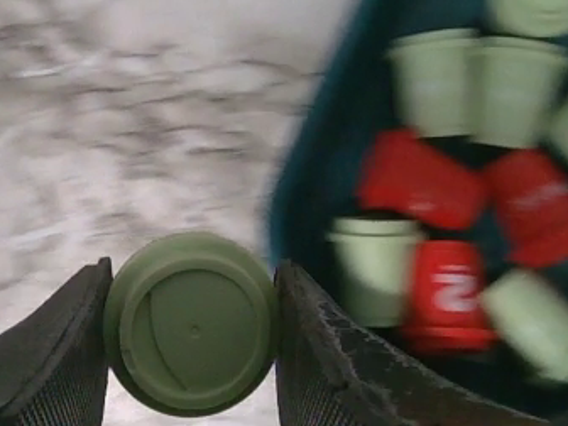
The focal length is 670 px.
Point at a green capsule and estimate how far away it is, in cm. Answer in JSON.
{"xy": [191, 323], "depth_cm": 12.8}
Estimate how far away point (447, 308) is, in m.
0.260
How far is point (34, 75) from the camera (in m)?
0.331
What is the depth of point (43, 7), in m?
0.334
